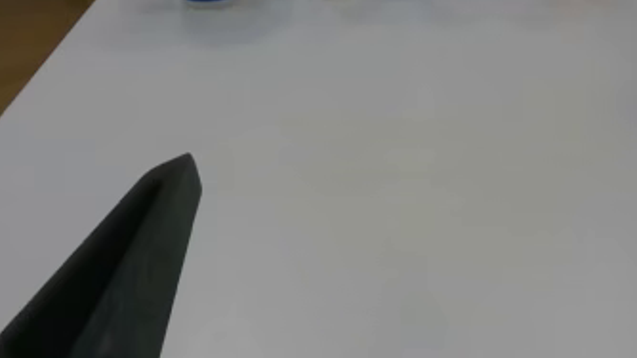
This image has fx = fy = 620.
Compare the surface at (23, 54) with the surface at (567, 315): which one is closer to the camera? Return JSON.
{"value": "surface at (567, 315)"}
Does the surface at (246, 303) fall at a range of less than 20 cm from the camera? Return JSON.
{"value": false}
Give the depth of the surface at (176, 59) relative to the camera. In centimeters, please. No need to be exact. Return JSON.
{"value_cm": 46}
